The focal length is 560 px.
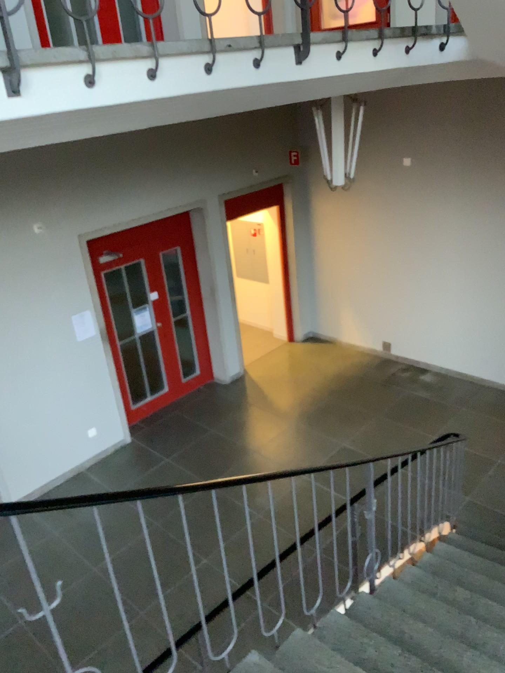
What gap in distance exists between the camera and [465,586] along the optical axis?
351 cm

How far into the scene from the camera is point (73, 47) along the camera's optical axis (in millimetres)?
1982

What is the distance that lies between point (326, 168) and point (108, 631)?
4.06 metres

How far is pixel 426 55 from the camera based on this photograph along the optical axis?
3242 millimetres

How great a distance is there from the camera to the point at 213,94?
2508 millimetres

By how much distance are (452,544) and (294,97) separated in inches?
130

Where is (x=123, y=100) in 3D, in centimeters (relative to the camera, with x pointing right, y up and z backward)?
(-50, 89, -219)

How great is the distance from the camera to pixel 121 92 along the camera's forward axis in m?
2.18

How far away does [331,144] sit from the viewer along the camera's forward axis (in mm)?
4785

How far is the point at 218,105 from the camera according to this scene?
2686 millimetres

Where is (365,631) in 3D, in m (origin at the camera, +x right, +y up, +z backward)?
(0.57, -1.51, -2.81)

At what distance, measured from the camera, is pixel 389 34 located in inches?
123

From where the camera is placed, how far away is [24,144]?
2.19 meters

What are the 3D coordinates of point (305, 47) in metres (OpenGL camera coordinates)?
(0.26, 1.37, -2.74)
